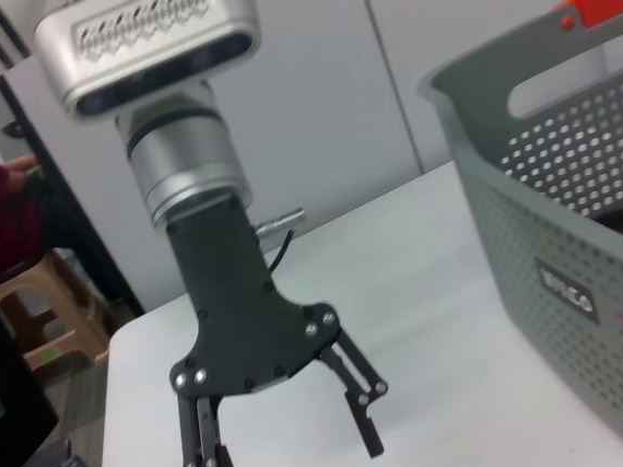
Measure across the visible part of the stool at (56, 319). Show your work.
True size ~ 33.8 cm
Edges: (24, 263), (75, 352)
Apparent size = sqrt((75 - 24)**2 + (352 - 263)**2) = 103 px
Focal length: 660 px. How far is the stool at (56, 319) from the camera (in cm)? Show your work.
Depth = focal length * true size / apparent size = 660 * 33.8 / 103 = 216.6 cm
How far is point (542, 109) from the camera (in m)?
0.484
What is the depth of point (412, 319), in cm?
55.5
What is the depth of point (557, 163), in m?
0.502
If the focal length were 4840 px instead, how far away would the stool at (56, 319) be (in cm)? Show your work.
Depth = focal length * true size / apparent size = 4840 * 33.8 / 103 = 1588.3 cm
